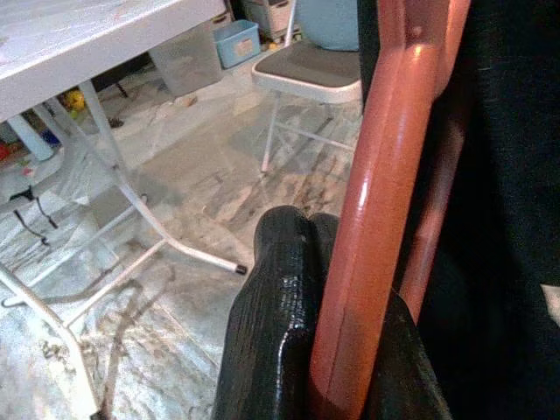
How much greater is the camera distance to pixel <49, 87> than to the red bar at pixel <376, 210>? Around 37.3 cm deeper.
From where this photo was taken, how far away is pixel <82, 209>? I'd say 130.5 cm.
hey which is further back, pixel <15, 70> or pixel <458, 43> That's pixel <15, 70>.
Checking: how far is pixel <66, 297> from my camera right now? Somewhere near 105.7 cm.
How far away does pixel <190, 271> sit from the point where this was shot? Approximately 104.0 cm.
How far off is pixel <205, 251> from whoever took this picture? Pixel <205, 251> sits about 107.5 cm away.
